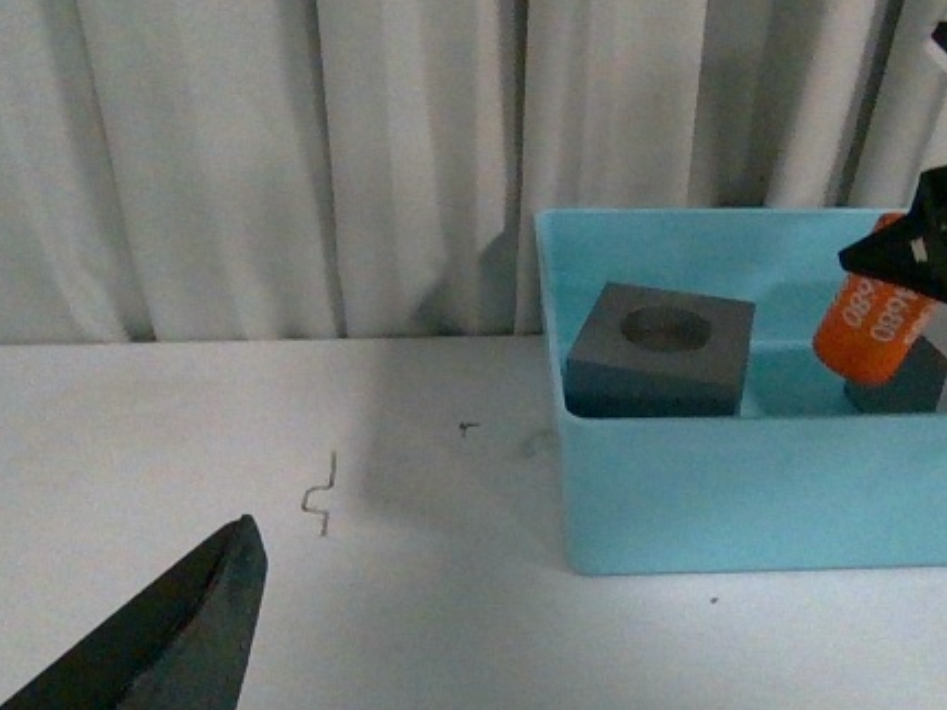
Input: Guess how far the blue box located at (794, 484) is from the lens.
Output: 40.3 centimetres.
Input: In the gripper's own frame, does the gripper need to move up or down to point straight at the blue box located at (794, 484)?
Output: Down.
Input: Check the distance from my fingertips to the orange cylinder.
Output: 36.5 centimetres.
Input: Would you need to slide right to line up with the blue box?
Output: Yes.
